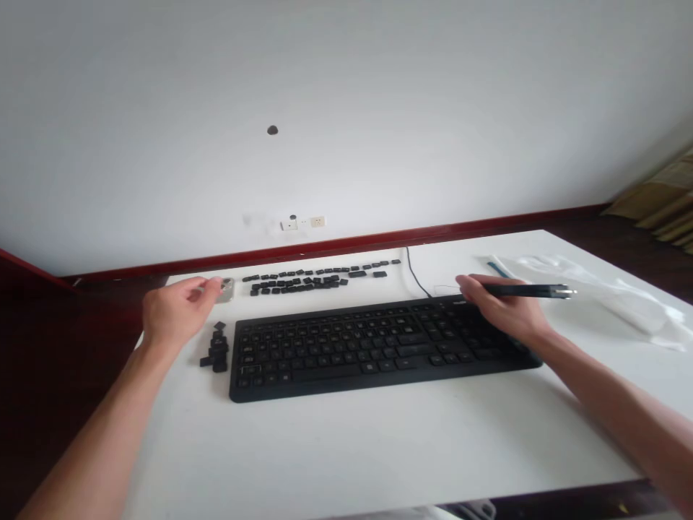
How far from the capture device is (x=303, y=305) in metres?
0.404

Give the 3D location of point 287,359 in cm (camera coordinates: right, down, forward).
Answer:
(-8.6, 19.3, 31.8)

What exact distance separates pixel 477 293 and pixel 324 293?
9.23 inches

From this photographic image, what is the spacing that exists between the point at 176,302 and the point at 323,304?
9.42 inches

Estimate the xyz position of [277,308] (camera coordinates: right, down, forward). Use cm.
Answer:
(-12.6, 11.8, 39.5)

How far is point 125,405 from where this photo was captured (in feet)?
0.626

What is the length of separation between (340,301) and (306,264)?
0.471 feet

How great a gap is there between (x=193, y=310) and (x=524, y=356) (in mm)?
444

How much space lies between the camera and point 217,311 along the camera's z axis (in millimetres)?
387

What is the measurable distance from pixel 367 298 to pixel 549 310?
0.288 metres

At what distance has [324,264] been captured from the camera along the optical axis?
49.9 centimetres

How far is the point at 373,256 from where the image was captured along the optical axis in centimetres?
53.1

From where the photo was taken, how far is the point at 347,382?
12.01 inches

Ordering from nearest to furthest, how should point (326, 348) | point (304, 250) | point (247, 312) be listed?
1. point (326, 348)
2. point (247, 312)
3. point (304, 250)

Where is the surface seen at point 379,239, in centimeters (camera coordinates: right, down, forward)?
(19.8, -17.1, 146.9)

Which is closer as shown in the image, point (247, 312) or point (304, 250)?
point (247, 312)

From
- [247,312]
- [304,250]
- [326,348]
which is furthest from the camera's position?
[304,250]

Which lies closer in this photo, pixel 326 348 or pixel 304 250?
pixel 326 348

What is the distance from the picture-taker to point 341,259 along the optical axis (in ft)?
1.700

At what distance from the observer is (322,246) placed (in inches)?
56.29

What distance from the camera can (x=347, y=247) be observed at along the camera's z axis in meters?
1.488

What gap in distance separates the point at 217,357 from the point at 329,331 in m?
0.185

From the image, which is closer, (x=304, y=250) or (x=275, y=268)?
(x=275, y=268)
